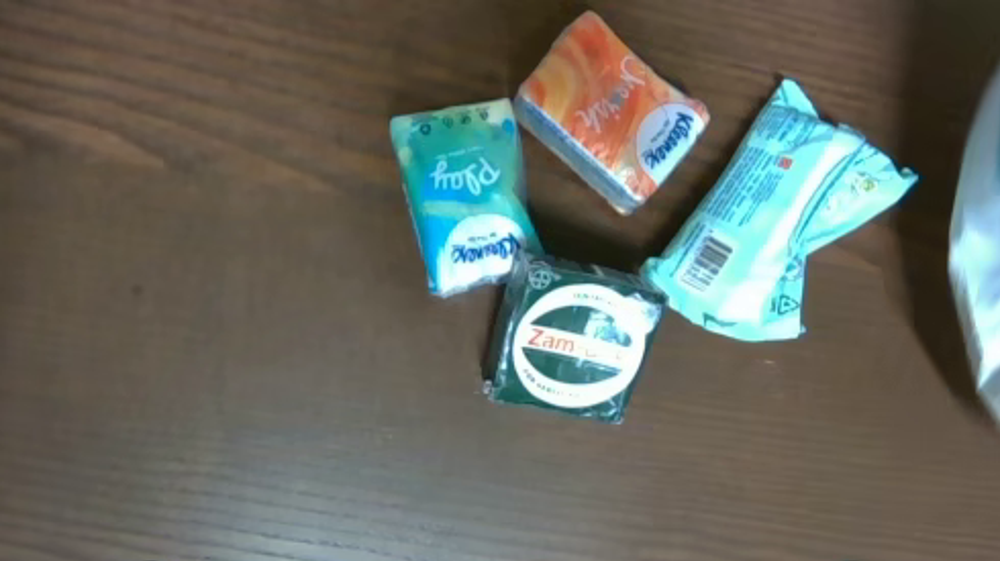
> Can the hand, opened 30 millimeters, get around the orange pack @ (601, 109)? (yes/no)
No.
